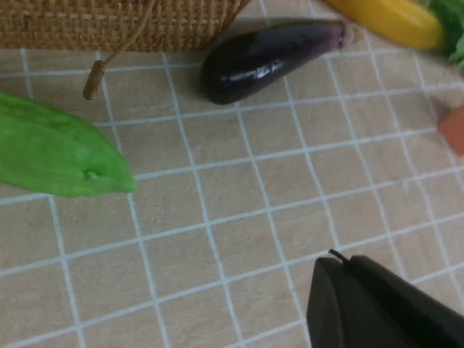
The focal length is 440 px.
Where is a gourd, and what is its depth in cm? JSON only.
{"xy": [9, 140], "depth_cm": 22.7}
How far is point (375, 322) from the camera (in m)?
0.09
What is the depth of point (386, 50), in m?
0.41
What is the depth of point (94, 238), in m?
0.27
